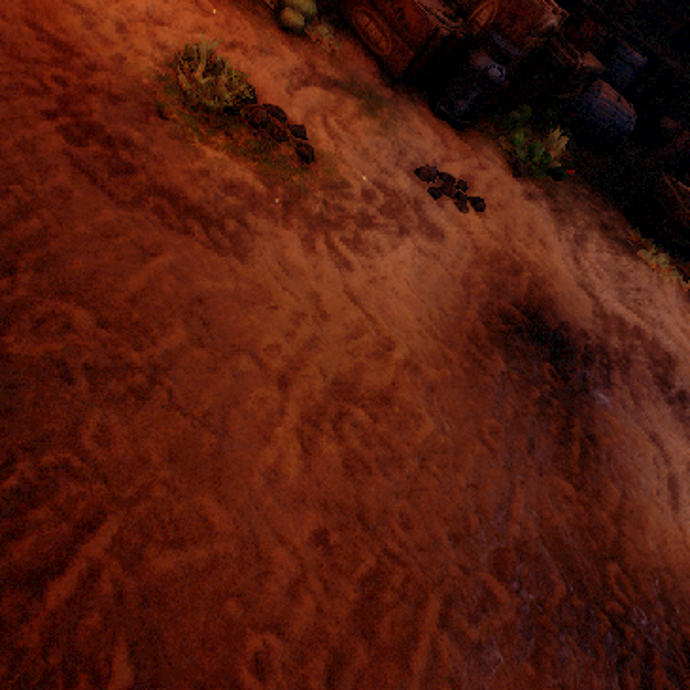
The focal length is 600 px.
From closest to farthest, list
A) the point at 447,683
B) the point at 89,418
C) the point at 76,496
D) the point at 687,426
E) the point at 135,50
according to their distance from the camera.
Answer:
1. the point at 76,496
2. the point at 89,418
3. the point at 447,683
4. the point at 135,50
5. the point at 687,426

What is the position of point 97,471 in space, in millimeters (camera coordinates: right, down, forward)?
(-901, 460, 2071)

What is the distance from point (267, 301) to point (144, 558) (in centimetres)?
153

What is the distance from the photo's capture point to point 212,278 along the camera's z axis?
3.00 m

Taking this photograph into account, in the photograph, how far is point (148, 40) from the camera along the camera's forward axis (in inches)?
157

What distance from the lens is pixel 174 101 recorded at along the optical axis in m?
3.71

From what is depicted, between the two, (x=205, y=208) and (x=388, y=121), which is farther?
(x=388, y=121)

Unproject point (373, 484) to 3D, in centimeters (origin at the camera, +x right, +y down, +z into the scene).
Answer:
(12, 65, 280)

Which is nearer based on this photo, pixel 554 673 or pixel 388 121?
pixel 554 673

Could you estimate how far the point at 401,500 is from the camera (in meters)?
2.85

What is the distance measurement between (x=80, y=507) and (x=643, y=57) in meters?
8.74

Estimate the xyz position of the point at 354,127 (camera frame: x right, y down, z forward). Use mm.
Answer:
(43, -1706, 4895)

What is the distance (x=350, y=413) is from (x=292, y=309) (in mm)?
637

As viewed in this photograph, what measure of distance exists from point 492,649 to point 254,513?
1203mm

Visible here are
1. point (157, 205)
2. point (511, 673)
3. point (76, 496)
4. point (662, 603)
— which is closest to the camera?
point (76, 496)

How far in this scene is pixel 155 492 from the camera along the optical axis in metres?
2.15

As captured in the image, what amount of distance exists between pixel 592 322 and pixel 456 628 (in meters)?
3.27

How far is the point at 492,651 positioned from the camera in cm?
265

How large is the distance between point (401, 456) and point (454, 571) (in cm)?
57

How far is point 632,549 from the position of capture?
3645mm

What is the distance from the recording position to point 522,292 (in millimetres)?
4821

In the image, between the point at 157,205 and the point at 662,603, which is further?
the point at 662,603

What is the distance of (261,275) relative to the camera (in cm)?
323
